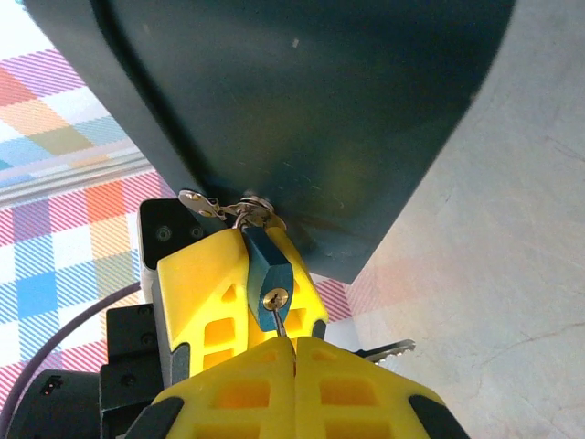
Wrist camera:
### If you measured straight from the point at (83, 86) to the point at (500, 305) with a ruler, what would you get?
Looks like 68.0 cm.

### From the camera, how far is the point at (128, 159)?
It's 83.2 cm away.

### Camera distance of the point at (500, 305)?
The camera is 17.8 cm from the point at (500, 305).

### Give me the range from the camera to the point at (316, 394).
The depth is 6.5 cm.

### Camera-to-point at (57, 262) range?
About 79.8 cm from the camera.

